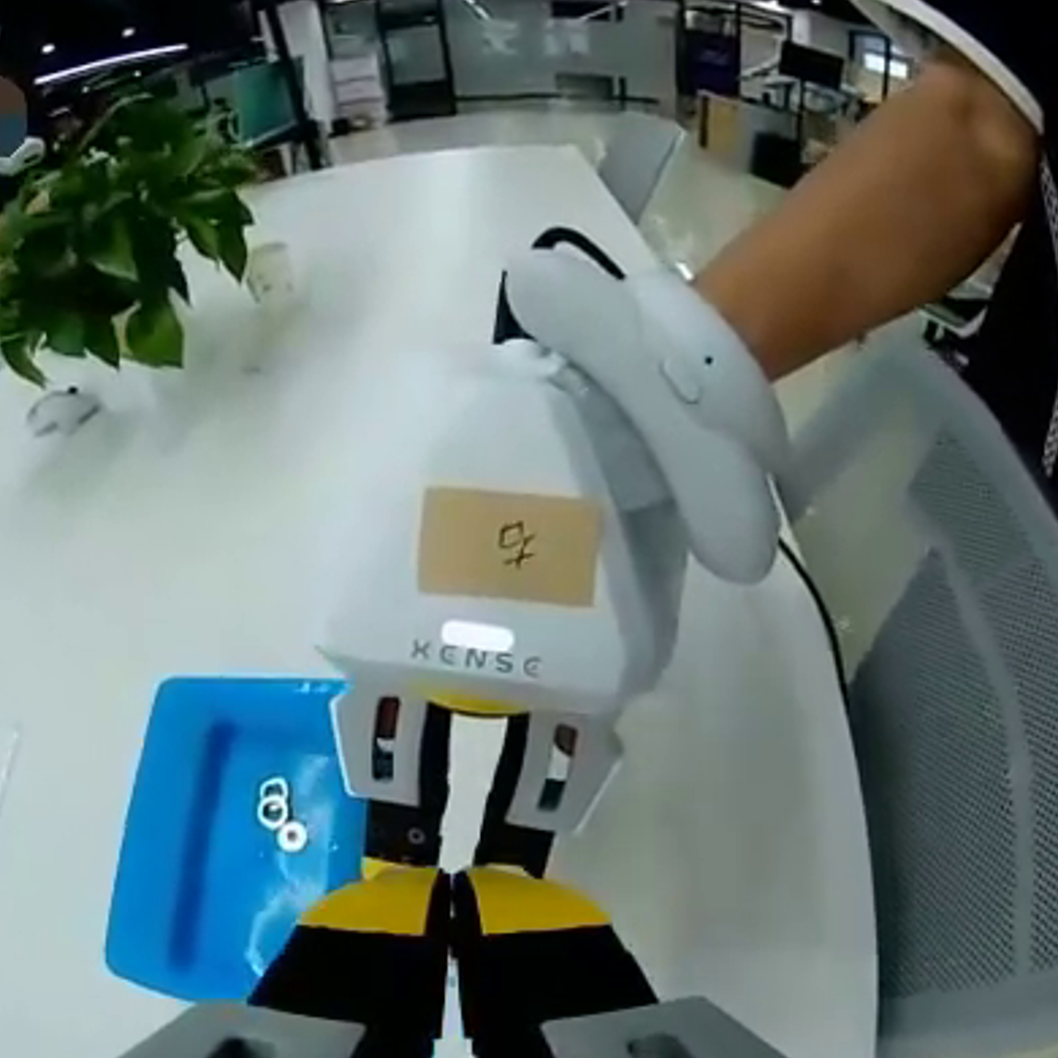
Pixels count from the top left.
If the photo is revealed on screen with an upward wipe, which of the tan sticker at (486, 541) or the green plant at (115, 256) shows up first?
the tan sticker
If the robot visits the green plant at (115, 256) first and then the tan sticker at (486, 541), which way does it travel between them, right or left?
right
If the camera were pointing due south, would the green plant at (115, 256) be east or west of the tan sticker at (486, 541)?
east
Would the blue container at (210, 893) get closer to the centre if the camera's view shifted right?
no
